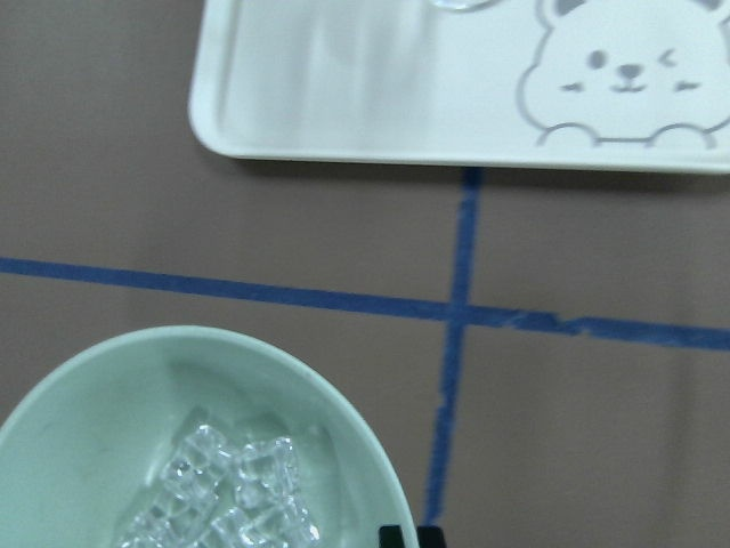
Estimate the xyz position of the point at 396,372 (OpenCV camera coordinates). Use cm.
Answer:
(1.6, 5.2, 27.5)

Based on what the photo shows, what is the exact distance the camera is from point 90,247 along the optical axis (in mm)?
330

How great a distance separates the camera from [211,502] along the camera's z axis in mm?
187

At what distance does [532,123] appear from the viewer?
0.268m

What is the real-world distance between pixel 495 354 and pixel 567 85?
0.141 m

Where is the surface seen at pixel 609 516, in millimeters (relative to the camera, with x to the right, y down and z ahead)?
(113, 114, 245)

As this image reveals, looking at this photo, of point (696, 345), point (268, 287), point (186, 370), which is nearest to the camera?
point (186, 370)

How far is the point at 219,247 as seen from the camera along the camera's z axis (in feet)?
1.011

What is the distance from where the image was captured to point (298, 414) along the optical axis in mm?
190

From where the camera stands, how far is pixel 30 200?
345mm

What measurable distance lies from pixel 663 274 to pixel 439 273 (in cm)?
10.5

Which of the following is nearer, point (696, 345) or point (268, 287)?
point (696, 345)

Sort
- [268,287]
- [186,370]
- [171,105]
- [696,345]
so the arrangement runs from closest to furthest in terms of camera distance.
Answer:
[186,370] → [696,345] → [268,287] → [171,105]

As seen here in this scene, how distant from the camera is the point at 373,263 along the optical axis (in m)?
0.284

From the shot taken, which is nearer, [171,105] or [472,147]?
[472,147]

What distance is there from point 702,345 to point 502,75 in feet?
0.535

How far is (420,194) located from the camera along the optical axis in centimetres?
28.2

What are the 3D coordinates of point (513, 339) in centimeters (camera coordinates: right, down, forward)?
(7.3, 3.4, 26.3)

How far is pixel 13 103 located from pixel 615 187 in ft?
1.258

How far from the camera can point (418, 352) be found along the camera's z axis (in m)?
0.274

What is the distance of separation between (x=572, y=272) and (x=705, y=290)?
59mm

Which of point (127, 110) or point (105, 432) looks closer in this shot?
point (105, 432)

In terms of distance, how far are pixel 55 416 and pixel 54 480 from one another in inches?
0.88
